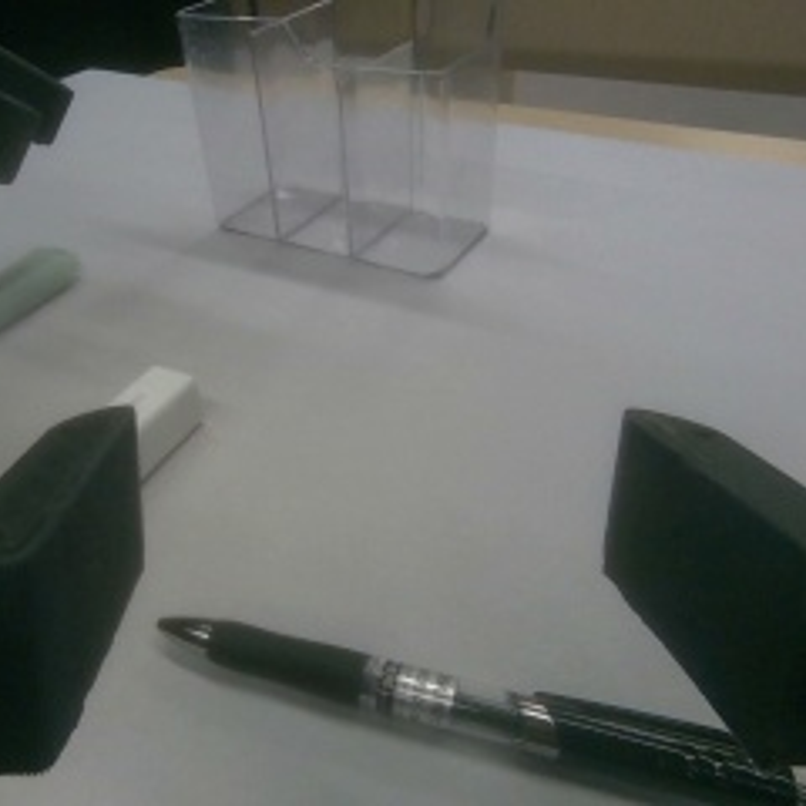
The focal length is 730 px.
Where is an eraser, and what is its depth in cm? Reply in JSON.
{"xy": [162, 394], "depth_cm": 23.7}
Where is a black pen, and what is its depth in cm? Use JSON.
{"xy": [683, 753], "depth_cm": 14.7}
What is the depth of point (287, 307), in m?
0.311
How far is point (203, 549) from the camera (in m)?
0.212
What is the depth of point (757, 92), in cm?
146.5
